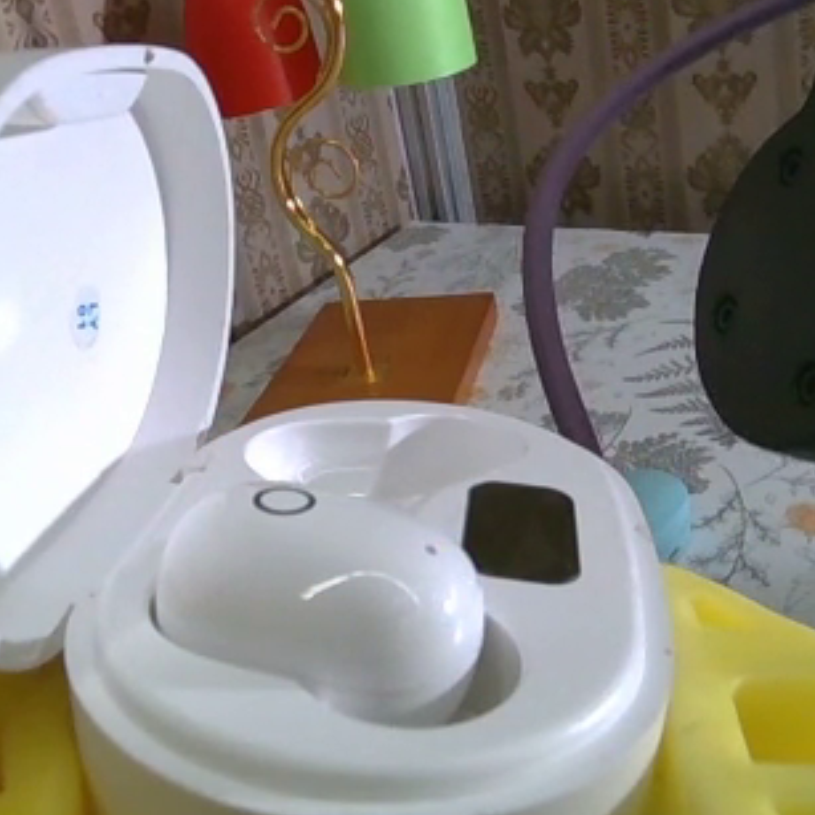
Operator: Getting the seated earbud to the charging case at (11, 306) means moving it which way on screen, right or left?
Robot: left
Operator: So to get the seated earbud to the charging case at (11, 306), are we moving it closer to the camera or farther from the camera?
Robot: farther
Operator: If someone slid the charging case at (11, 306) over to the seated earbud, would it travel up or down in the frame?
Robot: down
